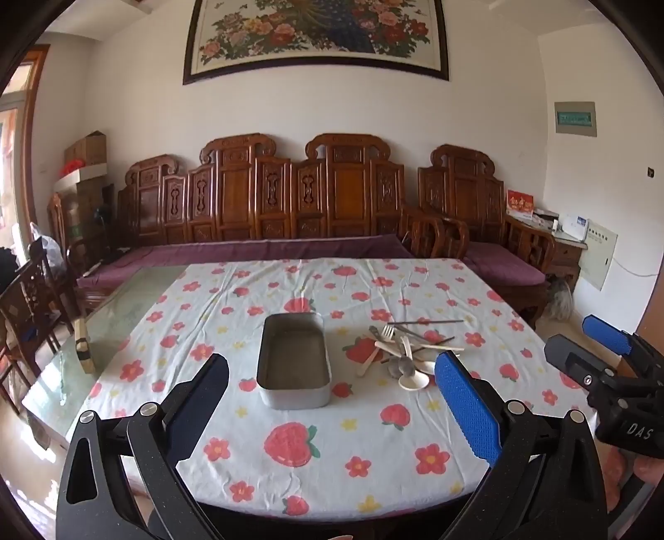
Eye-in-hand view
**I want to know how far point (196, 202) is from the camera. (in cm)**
Around 145.9 cm

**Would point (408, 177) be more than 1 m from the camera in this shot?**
Yes

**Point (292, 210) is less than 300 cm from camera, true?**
Yes

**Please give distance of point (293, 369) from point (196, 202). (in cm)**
Around 146.1 cm

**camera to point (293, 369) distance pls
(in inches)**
Around 18.3 in

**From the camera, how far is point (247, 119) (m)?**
Around 1.331 m

